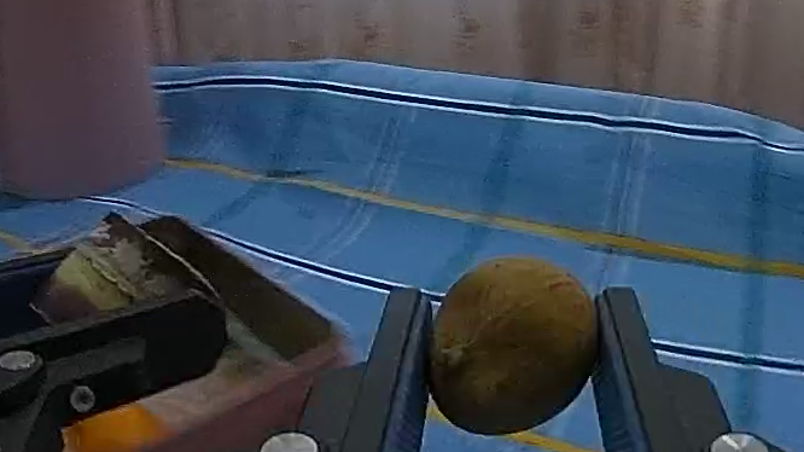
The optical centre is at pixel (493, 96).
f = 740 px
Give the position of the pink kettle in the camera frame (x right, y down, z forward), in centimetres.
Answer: -29.3, 0.3, 44.1
